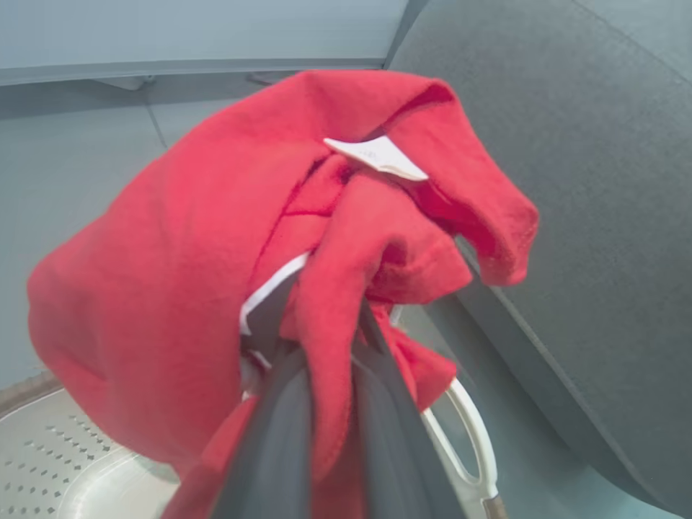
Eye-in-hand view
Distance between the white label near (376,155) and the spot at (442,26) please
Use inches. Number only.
13.3
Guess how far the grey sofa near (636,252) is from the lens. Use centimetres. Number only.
25.0
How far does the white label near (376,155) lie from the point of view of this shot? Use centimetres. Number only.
10.2
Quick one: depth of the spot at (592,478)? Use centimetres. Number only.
41.5
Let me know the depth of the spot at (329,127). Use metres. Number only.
0.105
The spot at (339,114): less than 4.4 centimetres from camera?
No.
